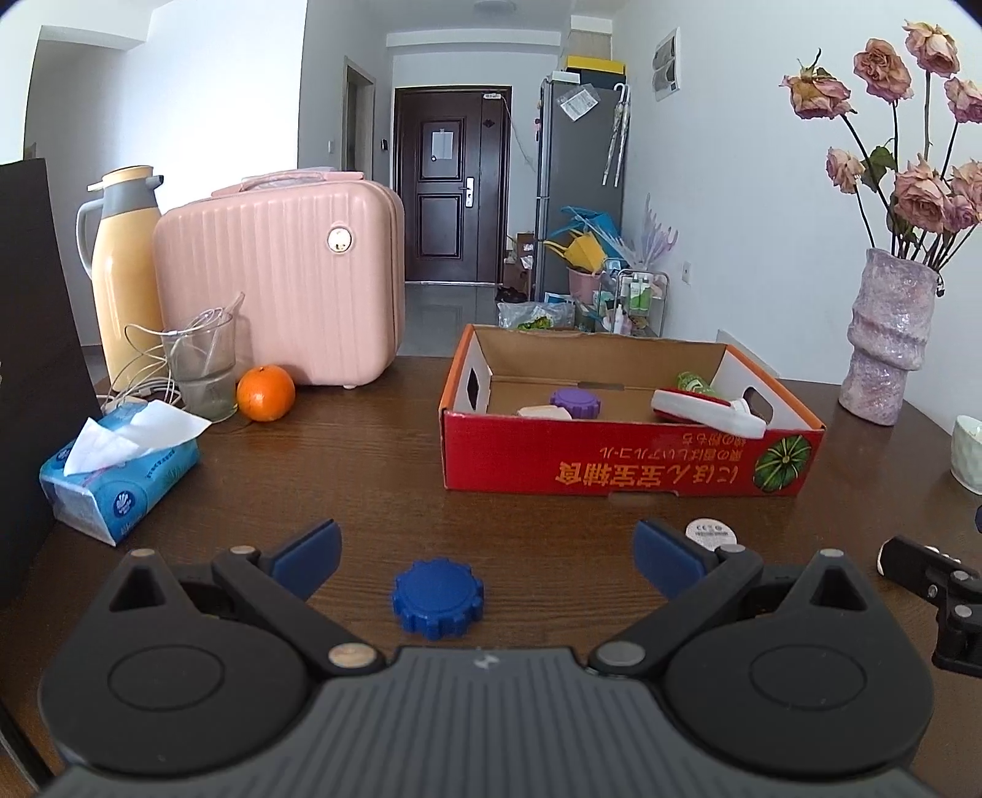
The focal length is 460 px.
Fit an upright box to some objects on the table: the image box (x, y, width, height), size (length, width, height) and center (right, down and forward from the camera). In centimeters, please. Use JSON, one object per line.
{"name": "blue plastic gear", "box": [391, 558, 93, 83], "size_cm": [5.0, 4.5, 1.7], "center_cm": [-3.1, 11.7, 24.5]}

